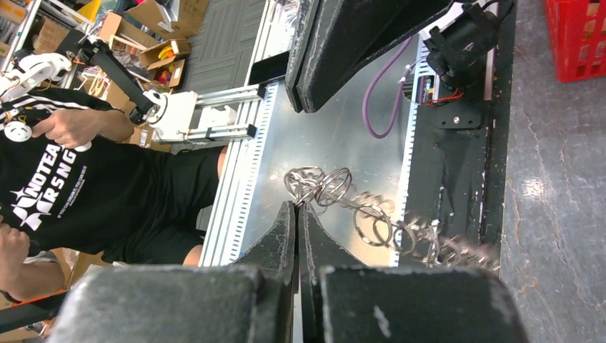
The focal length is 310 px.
forward gap from the jaw tips along the tool axis to the red plastic basket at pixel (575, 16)	9.4 inches.
L/R offset from the fingertips to the red plastic basket	Right by 11.2 inches.
